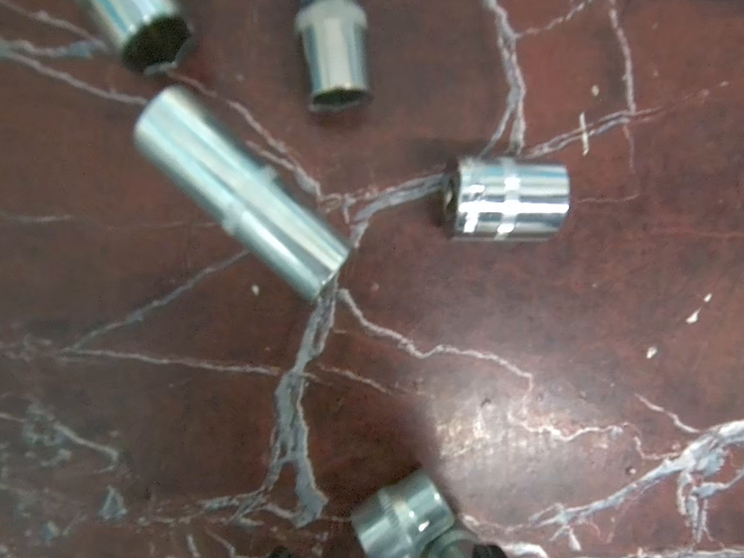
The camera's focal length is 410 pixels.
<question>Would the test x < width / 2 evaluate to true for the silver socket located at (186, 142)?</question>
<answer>yes</answer>
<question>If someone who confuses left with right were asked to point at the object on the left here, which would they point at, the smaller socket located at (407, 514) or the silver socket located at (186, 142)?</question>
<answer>the smaller socket</answer>
